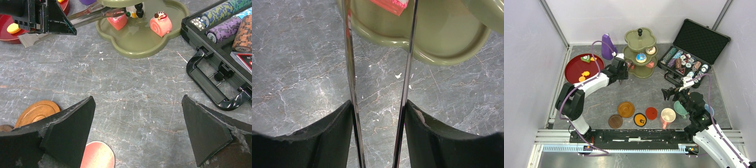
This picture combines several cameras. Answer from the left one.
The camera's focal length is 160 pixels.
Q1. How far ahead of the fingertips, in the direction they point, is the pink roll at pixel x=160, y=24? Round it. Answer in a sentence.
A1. Ignoring sideways offset, the pink roll at pixel x=160, y=24 is ahead of the fingertips along the gripper's axis by 28 centimeters.

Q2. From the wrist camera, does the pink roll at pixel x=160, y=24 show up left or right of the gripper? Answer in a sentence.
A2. Horizontally, the pink roll at pixel x=160, y=24 is offset from the gripper to the right.

